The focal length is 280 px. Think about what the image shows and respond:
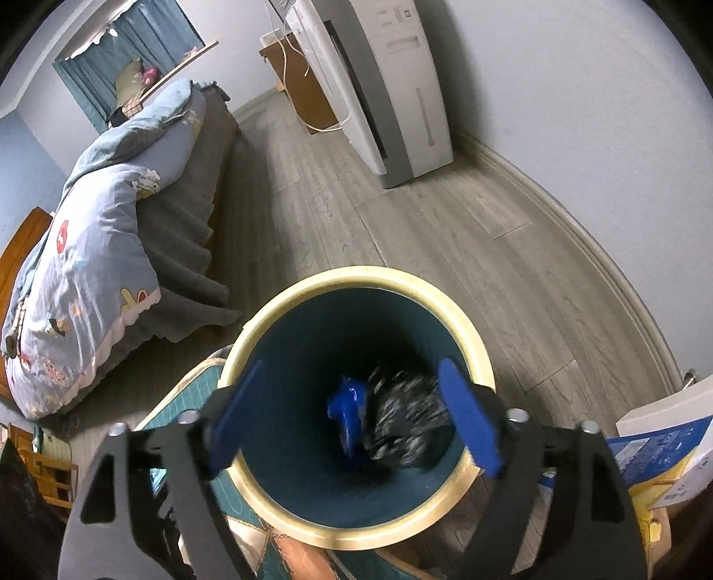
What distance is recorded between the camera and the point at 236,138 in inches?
60.73

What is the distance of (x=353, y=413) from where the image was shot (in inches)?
13.30

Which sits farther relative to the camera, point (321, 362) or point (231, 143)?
point (231, 143)

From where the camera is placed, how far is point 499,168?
56.1 centimetres

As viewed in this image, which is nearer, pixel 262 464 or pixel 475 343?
pixel 475 343

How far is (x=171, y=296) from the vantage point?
0.479 metres

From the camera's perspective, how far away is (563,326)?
388 millimetres

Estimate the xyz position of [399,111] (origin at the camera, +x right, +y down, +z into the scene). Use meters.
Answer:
(0.111, -0.431, 0.544)

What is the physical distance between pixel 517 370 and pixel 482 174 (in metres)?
0.521

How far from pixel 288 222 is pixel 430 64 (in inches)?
23.88

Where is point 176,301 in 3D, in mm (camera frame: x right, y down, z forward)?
(-370, 19, 489)

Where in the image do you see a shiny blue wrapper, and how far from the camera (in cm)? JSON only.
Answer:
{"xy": [346, 408], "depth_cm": 34.2}

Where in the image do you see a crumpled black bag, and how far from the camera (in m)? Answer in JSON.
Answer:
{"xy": [408, 424], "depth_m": 0.311}

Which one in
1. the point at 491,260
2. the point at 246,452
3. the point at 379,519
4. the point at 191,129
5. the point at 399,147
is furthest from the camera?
the point at 191,129

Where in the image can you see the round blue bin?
(357, 542)

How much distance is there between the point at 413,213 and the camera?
0.646 meters

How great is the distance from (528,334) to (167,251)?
75.0 centimetres

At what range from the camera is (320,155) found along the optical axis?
97.5cm

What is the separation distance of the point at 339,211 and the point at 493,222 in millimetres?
413

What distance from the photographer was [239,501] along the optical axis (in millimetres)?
209
